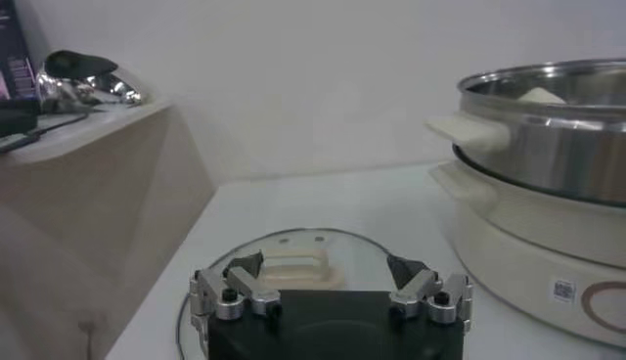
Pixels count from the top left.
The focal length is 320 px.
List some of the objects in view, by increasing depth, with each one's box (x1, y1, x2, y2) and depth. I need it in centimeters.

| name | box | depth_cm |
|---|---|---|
| shiny silver object | [458, 59, 626, 206] | 24.0 |
| white electric cooker | [431, 160, 626, 347] | 28.0 |
| glass pot lid | [177, 229, 396, 360] | 38.8 |
| black cable | [0, 134, 40, 155] | 40.0 |
| shiny silver object | [36, 67, 146, 113] | 60.4 |

